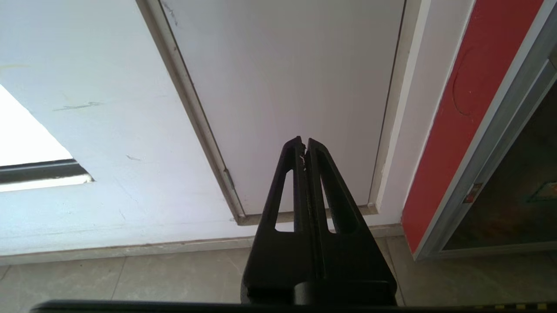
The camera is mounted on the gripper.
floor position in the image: (131, 278)
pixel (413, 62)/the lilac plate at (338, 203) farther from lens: not in view
